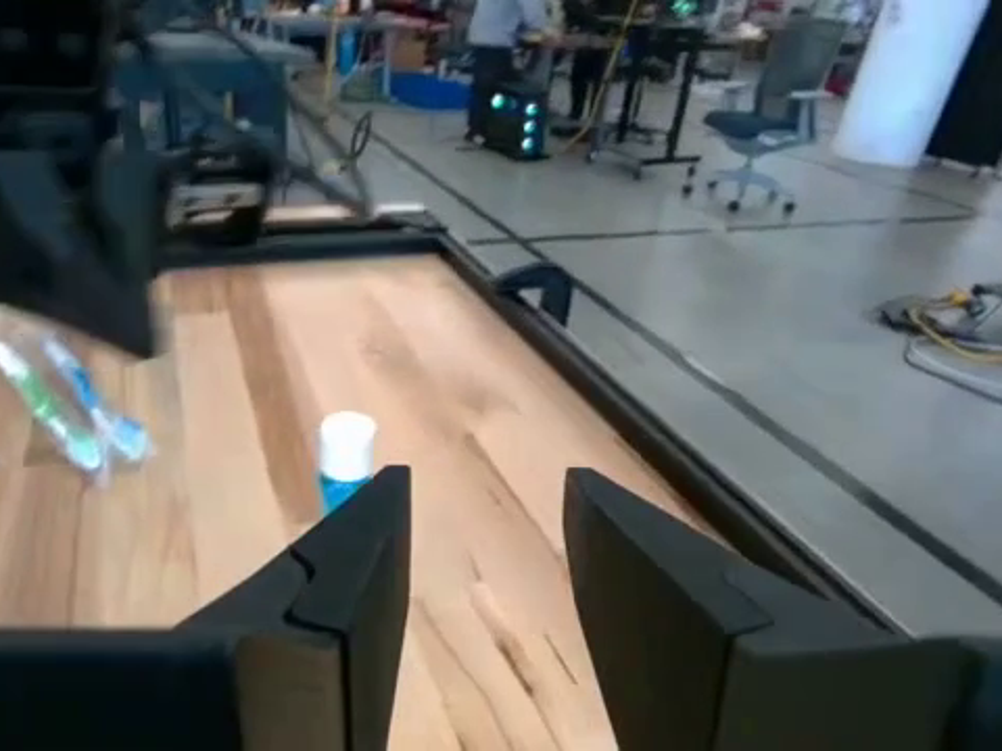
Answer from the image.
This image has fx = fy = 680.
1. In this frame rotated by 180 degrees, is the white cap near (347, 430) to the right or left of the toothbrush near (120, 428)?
left
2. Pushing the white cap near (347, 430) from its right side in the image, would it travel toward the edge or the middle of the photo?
the edge
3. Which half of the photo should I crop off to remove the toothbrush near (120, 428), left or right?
left
